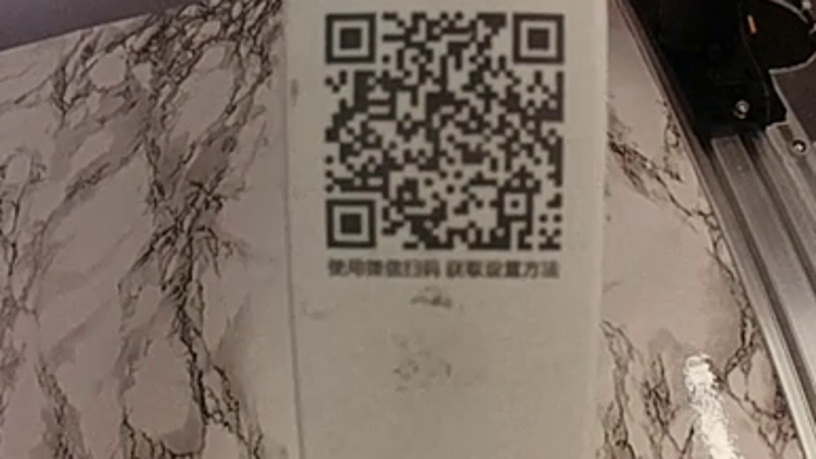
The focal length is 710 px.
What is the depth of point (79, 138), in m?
0.529
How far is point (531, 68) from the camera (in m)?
0.074
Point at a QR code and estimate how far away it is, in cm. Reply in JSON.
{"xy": [447, 132], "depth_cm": 7.5}
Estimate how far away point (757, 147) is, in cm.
44.0
